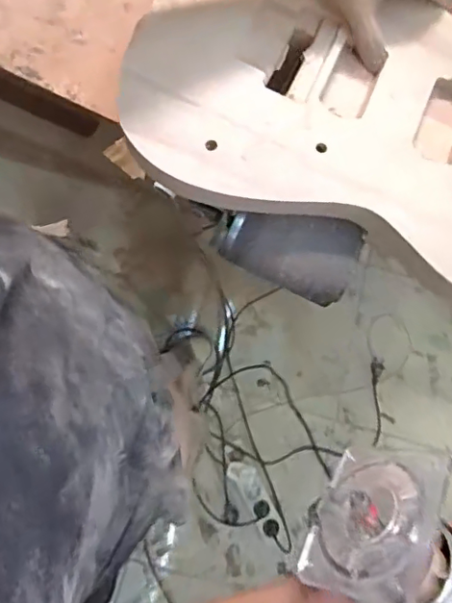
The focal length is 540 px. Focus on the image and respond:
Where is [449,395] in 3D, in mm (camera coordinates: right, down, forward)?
(576, 207, 1481)

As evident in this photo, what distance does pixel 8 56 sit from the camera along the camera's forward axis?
708mm

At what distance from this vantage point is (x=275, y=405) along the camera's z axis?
56.58 inches

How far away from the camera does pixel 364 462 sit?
396mm

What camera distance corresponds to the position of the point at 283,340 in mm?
1431

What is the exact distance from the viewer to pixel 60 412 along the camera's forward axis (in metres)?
0.34

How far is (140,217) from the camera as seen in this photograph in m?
1.39

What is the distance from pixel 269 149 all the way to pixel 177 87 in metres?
0.09

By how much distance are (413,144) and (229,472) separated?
3.531ft

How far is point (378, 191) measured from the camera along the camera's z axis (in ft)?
1.38

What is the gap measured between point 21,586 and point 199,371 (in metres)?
1.15

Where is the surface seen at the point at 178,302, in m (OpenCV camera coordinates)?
(-0.117, -0.026, 1.414)

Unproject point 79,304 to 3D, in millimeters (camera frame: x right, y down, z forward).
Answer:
(-111, -7, 432)

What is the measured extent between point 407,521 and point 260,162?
0.836 ft

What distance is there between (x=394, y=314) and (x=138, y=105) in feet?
3.91

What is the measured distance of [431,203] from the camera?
42.5 cm

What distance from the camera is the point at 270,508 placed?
4.541ft

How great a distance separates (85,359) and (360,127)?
27.7 centimetres
